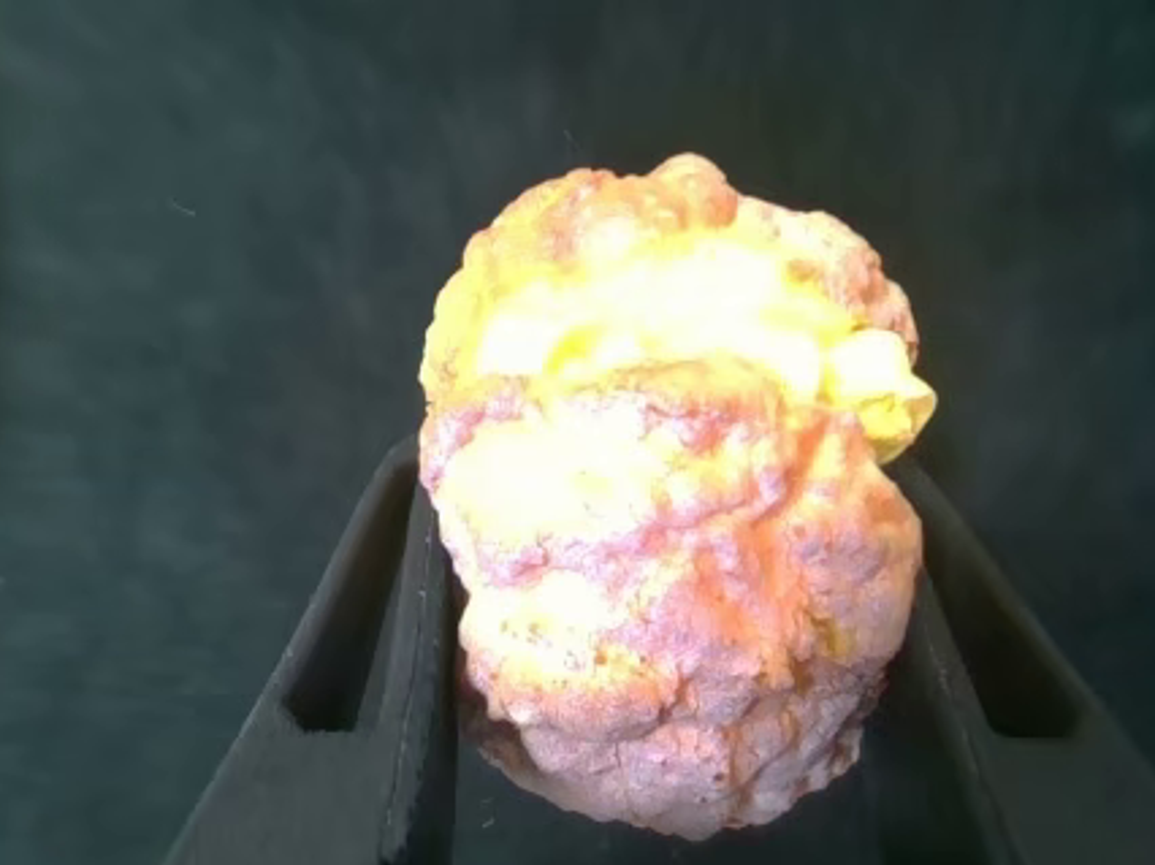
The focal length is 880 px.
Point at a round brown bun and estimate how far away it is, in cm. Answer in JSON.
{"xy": [679, 397], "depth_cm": 9.4}
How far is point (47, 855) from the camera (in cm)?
16.9
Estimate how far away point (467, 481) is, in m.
0.101
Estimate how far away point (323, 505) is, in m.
0.147
